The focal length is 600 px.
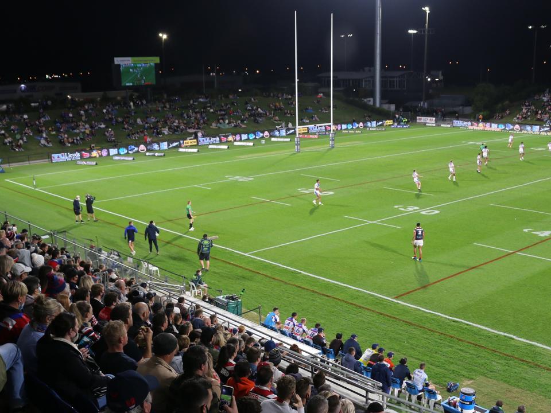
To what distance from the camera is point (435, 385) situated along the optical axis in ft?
46.7

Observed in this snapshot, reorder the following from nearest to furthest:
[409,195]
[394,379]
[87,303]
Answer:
[87,303], [394,379], [409,195]

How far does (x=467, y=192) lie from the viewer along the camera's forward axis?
3674 cm

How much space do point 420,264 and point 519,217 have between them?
9.66 metres

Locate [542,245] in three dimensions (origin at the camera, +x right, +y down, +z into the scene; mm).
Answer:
(11323, 1646, 25084)

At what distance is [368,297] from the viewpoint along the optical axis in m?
20.1

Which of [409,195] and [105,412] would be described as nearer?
[105,412]

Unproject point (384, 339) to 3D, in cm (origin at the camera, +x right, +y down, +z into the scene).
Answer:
(309, 377, 1695)

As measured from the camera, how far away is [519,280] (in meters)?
21.0

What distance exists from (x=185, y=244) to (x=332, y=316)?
34.1 feet

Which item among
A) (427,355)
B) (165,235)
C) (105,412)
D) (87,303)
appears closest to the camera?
(105,412)

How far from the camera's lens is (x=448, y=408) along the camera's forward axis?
1167 centimetres

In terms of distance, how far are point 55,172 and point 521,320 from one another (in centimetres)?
4034

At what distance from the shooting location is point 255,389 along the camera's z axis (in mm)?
6529

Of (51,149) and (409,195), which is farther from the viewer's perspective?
(51,149)

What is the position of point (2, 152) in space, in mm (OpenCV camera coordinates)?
(-25701, -5105, 57899)

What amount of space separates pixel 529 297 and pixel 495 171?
87.6ft

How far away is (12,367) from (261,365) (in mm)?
2488

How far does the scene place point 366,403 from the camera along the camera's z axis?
31.1ft

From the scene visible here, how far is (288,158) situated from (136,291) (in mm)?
42114

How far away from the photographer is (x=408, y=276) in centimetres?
2209

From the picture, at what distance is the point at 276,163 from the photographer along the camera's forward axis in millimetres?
50675

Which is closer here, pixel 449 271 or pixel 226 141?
pixel 449 271
